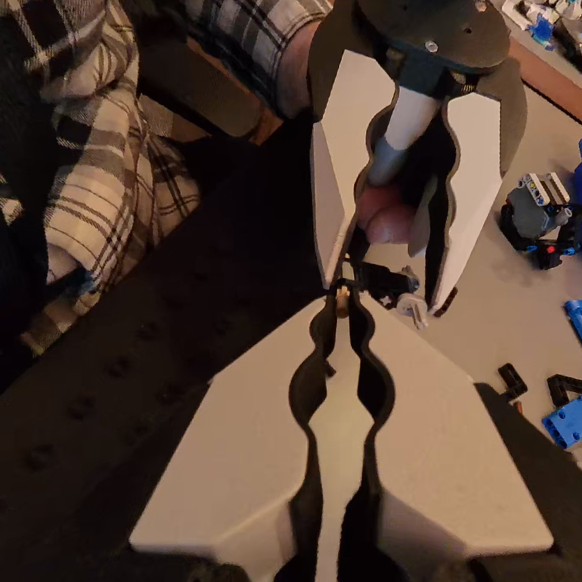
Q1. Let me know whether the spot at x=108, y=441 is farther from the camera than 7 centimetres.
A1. yes

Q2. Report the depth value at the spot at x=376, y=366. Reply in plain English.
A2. In camera coordinates, the spot at x=376, y=366 has a depth of 9.8 centimetres.

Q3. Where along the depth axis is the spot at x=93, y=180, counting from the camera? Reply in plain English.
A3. Relative to the camera, the spot at x=93, y=180 sits at a depth of 17.9 centimetres.

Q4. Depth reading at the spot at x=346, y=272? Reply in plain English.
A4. The z-distance from the camera to the spot at x=346, y=272 is 16.2 centimetres.

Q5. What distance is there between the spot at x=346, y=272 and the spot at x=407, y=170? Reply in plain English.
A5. The spot at x=346, y=272 and the spot at x=407, y=170 sit about 9.4 centimetres from each other.

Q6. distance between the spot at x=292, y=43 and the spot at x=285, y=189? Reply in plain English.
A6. The vector from the spot at x=292, y=43 to the spot at x=285, y=189 has a length of 8.1 centimetres.

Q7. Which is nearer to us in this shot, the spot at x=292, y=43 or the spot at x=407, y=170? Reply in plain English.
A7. Between the spot at x=407, y=170 and the spot at x=292, y=43, the nearer to the camera turns out to be the spot at x=407, y=170.

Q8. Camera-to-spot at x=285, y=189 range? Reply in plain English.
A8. The spot at x=285, y=189 is at a depth of 29.3 centimetres.

